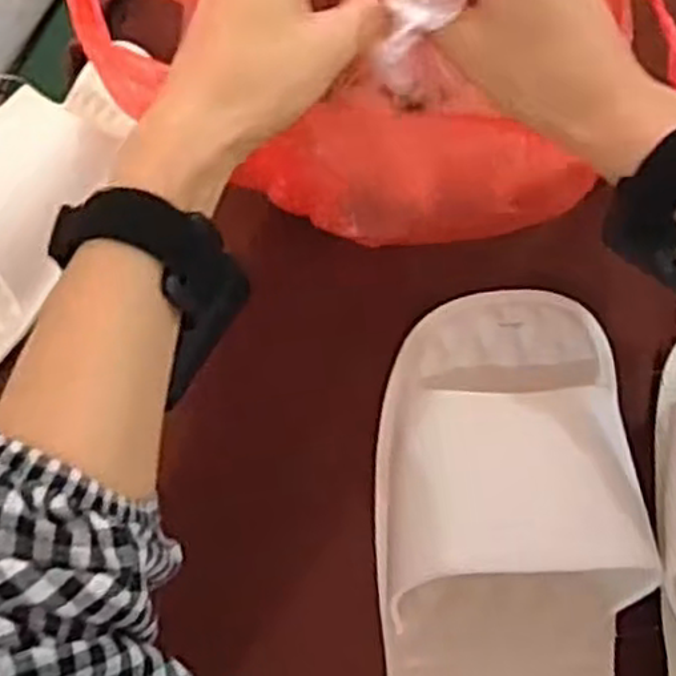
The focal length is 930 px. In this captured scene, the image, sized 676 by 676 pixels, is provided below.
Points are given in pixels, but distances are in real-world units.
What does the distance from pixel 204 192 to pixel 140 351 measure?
0.066 m

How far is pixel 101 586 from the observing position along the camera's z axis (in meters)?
0.276

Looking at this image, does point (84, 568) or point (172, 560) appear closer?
point (84, 568)

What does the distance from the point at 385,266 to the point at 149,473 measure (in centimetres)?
20.4

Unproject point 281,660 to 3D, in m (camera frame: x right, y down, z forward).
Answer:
(-0.027, 0.156, 0.455)

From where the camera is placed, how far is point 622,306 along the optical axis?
0.460 meters

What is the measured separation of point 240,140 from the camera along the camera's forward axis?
1.147 feet

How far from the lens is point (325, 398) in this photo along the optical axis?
491 mm

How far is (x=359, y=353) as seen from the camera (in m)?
0.492

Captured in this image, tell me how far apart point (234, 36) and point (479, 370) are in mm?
190

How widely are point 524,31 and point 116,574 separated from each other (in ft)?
0.820

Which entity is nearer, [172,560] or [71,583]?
[71,583]

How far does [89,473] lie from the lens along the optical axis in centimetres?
30.1

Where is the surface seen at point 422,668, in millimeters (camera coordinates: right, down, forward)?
(37, 143, 404)

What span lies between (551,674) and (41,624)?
0.728 feet

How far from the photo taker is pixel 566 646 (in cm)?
39.9

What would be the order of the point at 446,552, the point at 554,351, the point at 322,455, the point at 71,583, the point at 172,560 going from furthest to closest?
the point at 322,455 → the point at 554,351 → the point at 446,552 → the point at 172,560 → the point at 71,583

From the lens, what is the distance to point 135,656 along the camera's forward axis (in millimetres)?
301

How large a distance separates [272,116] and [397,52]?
6.0cm

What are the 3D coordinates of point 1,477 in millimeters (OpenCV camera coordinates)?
(-100, 41, 286)

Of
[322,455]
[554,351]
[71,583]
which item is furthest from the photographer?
[322,455]

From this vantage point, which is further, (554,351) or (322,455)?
(322,455)

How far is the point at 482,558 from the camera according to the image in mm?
393
